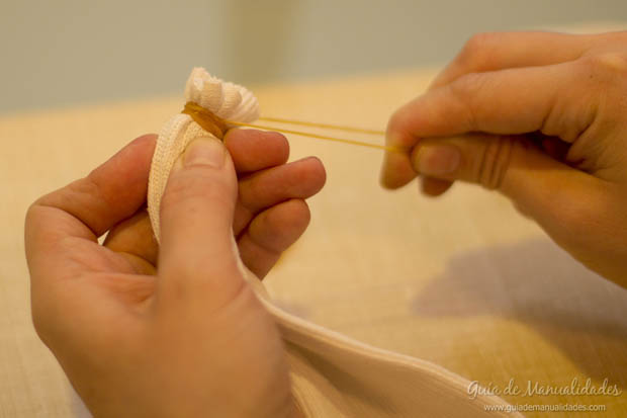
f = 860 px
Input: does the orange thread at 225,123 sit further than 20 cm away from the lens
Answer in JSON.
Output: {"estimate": true}
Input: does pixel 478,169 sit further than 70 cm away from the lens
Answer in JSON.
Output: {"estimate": false}
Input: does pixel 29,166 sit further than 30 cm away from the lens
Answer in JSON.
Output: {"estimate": true}
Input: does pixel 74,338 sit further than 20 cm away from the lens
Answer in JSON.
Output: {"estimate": true}
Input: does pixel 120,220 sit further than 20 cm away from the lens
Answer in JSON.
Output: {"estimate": true}
